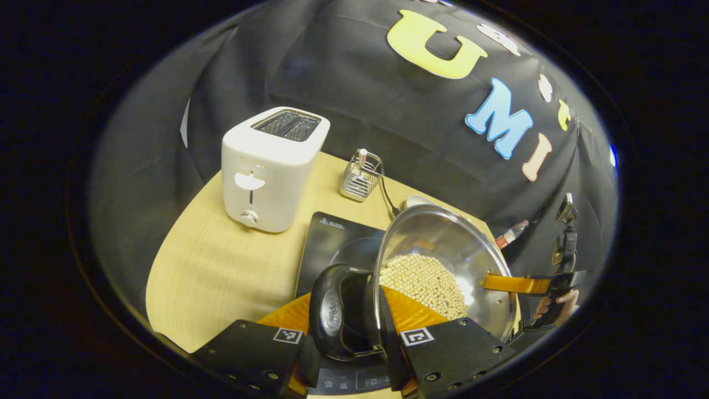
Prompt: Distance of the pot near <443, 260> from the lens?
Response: Roughly 266 millimetres from the viewpoint.

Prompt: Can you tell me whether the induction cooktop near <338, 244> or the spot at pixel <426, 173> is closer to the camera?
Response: Should be the induction cooktop near <338, 244>.

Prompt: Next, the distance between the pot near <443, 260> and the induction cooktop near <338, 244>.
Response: About 185 millimetres apart.

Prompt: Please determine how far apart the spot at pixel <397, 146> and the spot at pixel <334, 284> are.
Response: Just about 579 millimetres.

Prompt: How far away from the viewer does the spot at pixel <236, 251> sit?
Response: Around 227 millimetres.

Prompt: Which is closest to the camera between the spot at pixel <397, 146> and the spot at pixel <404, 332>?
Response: That would be the spot at pixel <404, 332>.

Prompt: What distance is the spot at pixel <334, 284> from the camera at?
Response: Somewhere near 97 millimetres.

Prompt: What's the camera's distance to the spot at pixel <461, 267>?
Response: Depth: 258 millimetres.

